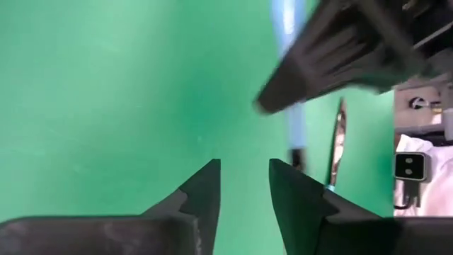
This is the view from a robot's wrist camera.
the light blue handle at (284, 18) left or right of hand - Right
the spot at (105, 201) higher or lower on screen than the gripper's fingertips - Lower
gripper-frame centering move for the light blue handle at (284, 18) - Right: 58 mm, up: 88 mm
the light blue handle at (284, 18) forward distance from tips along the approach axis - 216 mm
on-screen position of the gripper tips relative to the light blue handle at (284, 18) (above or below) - Below
